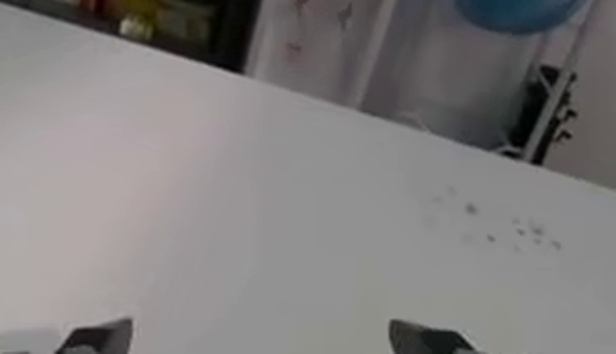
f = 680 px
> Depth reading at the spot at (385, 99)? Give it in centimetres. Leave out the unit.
200.8
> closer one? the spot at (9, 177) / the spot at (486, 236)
spot at (9, 177)
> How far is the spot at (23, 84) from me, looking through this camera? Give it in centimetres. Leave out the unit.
53.7
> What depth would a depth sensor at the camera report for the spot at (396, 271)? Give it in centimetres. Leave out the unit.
46.2
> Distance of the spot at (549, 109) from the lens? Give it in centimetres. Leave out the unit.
165.9
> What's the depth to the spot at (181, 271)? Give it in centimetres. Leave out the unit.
38.9
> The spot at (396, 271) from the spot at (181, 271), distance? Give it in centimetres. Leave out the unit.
15.0
